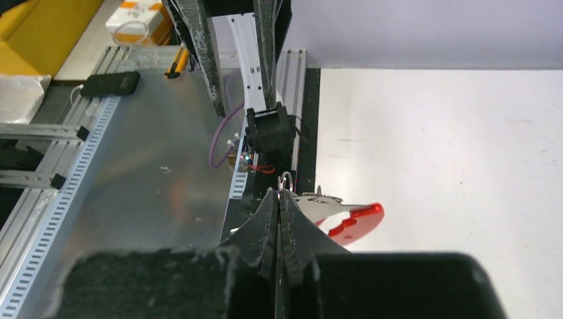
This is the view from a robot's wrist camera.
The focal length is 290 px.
(1) What is the distance between the camera and the spot at 111,24?
Solution: 43.5 in
(2) Say the depth of the spot at 149,222.
Solution: 22.0 in
(3) Please compute the straight-line distance between the spot at 504,115 and the spot at 310,236.
Solution: 27.2 in
(4) Compute the depth of the spot at 504,115 in camera coordinates.
Solution: 23.3 in
(5) So how far away from us is the spot at 528,270 in this picture?
Solution: 17.8 in
(6) In three-dimensional space, how far apart are the spot at 149,222 and the spot at 528,270?
Solution: 26.1 in
